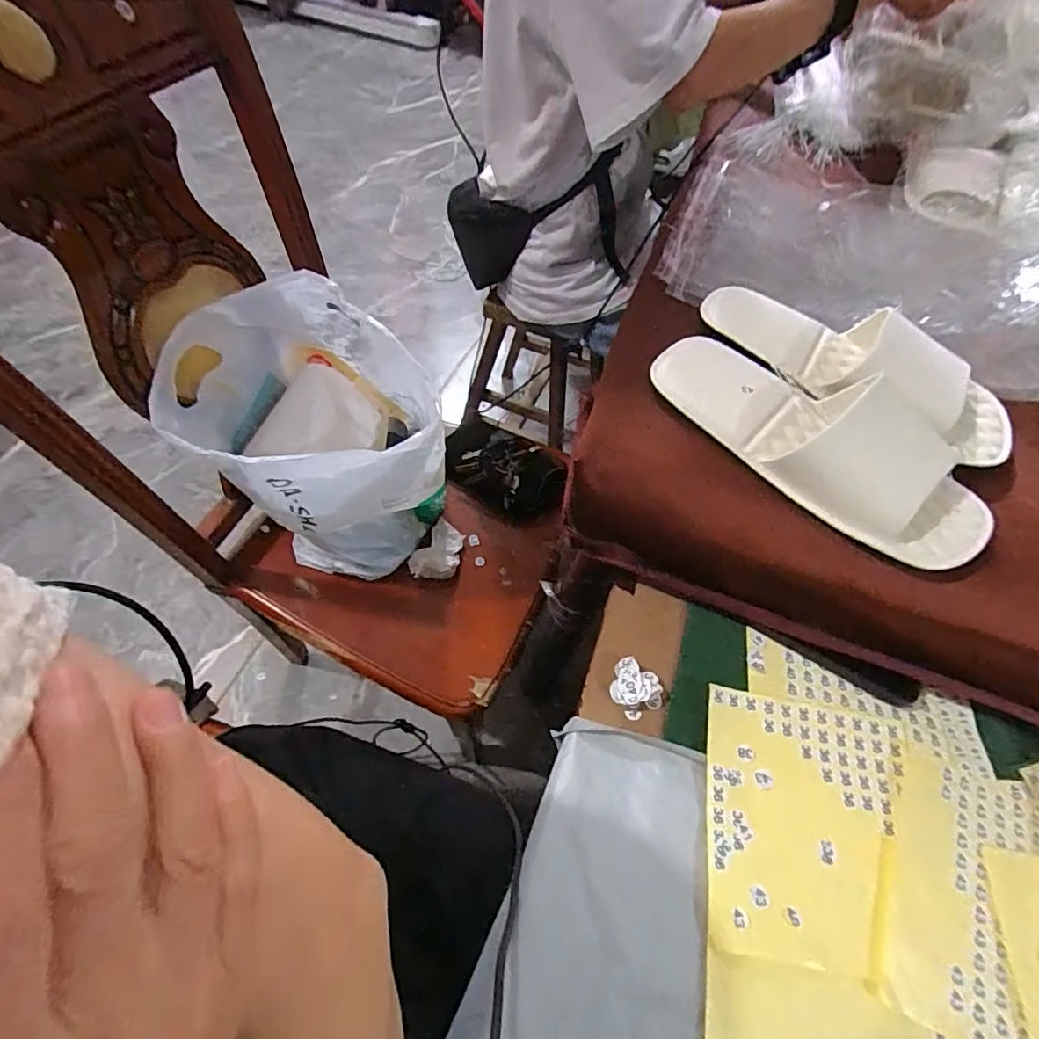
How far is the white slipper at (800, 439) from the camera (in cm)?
40.6
